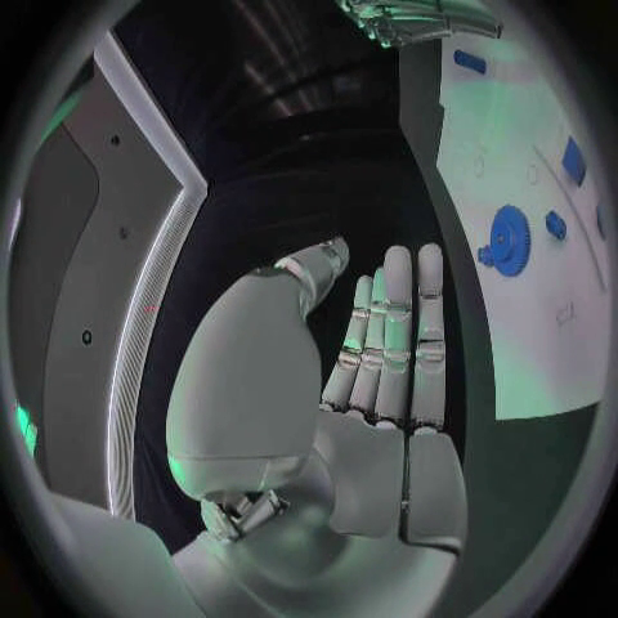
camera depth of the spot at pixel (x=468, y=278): 0.229 m
